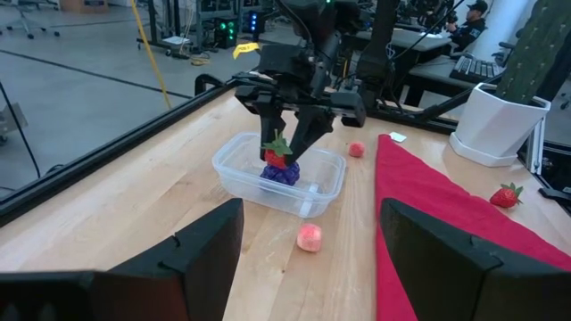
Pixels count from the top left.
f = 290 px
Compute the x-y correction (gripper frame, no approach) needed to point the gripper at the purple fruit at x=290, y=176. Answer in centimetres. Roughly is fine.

1 cm left; 10 cm down

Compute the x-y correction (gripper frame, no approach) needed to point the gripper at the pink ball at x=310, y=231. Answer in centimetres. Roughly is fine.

1 cm right; 13 cm down

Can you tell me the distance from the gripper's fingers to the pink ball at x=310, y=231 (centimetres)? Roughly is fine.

23 cm

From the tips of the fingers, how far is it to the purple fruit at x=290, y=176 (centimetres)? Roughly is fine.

29 cm

